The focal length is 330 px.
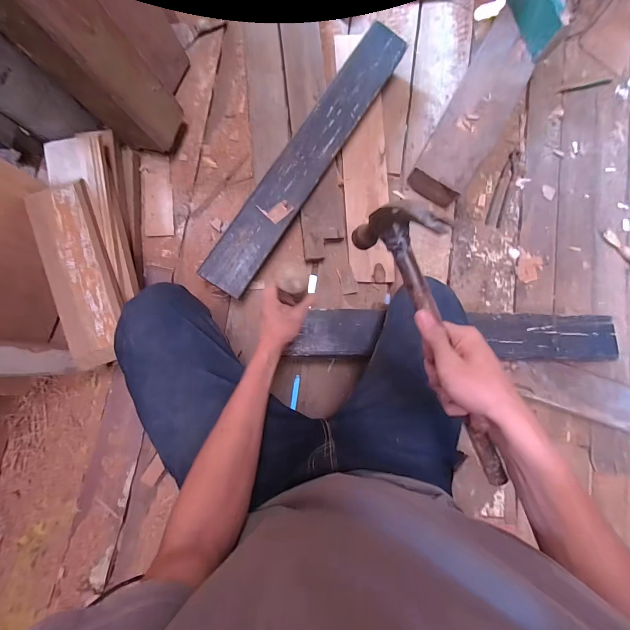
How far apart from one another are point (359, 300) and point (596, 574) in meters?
0.602

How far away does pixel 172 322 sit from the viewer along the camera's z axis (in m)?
0.481

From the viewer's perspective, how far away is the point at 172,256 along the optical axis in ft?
2.511

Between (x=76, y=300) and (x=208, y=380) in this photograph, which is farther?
(x=76, y=300)

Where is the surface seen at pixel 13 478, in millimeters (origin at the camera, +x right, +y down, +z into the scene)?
(-617, 335, 678)

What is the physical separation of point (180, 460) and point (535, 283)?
0.884m

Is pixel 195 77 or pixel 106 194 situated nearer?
pixel 106 194

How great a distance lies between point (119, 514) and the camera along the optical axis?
2.272 ft

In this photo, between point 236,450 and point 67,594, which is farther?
point 67,594

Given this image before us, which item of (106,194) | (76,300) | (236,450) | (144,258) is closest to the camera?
(236,450)

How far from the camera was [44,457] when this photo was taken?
690 millimetres

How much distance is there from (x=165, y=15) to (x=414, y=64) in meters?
0.616

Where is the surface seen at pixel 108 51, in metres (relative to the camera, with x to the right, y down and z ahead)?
(-0.362, -0.461, 0.581)

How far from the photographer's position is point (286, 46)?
2.628ft

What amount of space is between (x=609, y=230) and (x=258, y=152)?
3.058 ft

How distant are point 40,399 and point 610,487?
1.292 meters

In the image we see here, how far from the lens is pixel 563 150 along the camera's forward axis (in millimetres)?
897

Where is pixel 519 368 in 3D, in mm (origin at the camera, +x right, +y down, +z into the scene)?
(469, 123, 759)

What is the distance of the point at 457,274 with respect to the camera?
2.726 feet

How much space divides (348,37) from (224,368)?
90.3 cm

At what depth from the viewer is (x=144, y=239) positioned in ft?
2.442

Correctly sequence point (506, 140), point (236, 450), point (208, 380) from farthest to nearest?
1. point (506, 140)
2. point (208, 380)
3. point (236, 450)

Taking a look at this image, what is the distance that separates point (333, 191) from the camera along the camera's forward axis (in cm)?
79.3
